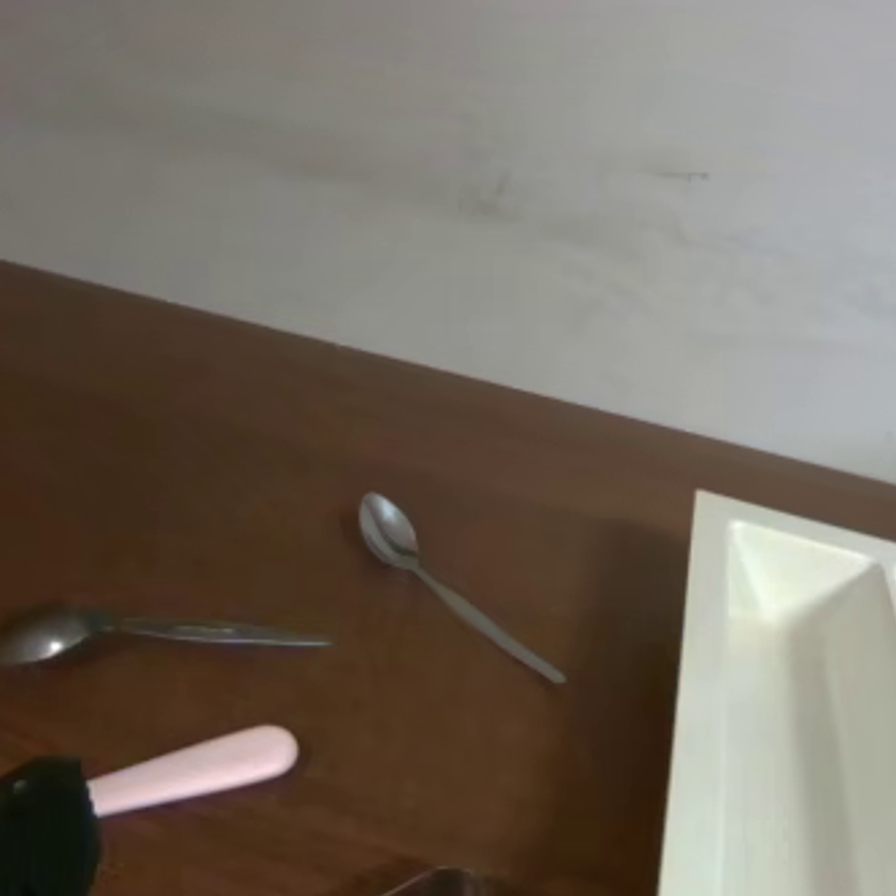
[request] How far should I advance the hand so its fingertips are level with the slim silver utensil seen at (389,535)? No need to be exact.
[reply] The slim silver utensil seen at (389,535) lies ahead of the gripper tips, along the gripper axis, by 31 cm.
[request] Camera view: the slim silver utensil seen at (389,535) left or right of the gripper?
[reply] Aligning the TCP with the slim silver utensil seen at (389,535) requires a shift to the left.
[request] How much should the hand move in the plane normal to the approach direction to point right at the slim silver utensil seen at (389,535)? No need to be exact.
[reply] To line the gripper up with the slim silver utensil seen at (389,535) in its own frame, it should move 6 cm left and 14 cm down.
